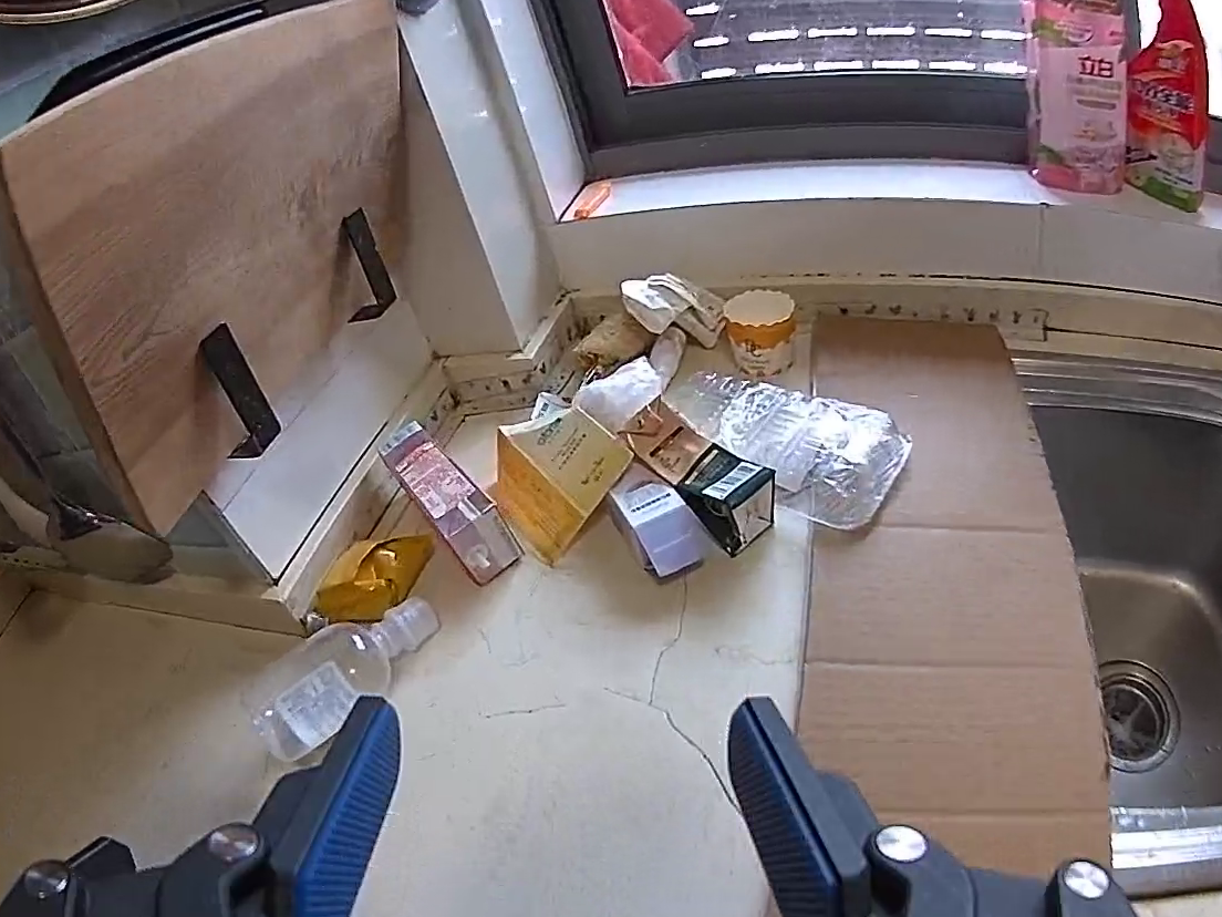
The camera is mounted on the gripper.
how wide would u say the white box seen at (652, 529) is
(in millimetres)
39 millimetres
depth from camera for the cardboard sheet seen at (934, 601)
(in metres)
0.316 metres
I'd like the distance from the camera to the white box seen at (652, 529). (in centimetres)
37.9 centimetres
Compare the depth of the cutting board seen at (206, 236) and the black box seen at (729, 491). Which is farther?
The black box
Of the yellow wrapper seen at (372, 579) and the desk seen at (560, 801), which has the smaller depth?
The desk
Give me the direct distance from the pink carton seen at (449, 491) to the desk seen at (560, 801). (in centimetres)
20.3 centimetres
